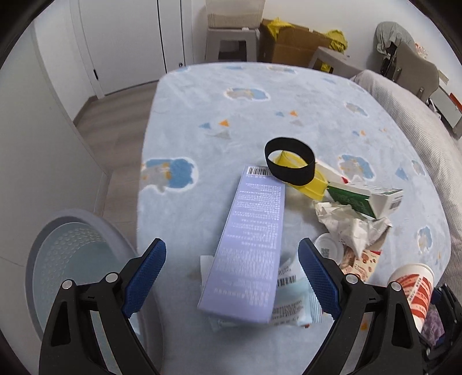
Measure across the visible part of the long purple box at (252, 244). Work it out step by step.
Physical span ≈ 4.3 cm
Edges: (220, 236), (280, 251)
Apparent span = √((280 − 220)² + (251 − 236)²) = 62 px
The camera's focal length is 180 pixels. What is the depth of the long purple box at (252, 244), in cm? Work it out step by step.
Distance = focal length × physical span / apparent span = 180 × 4.3 / 62 = 12.5 cm
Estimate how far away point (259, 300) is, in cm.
9.0
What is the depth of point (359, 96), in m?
0.389
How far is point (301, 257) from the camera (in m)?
0.106
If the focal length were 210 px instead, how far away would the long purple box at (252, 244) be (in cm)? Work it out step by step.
Distance = focal length × physical span / apparent span = 210 × 4.3 / 62 = 14.6 cm
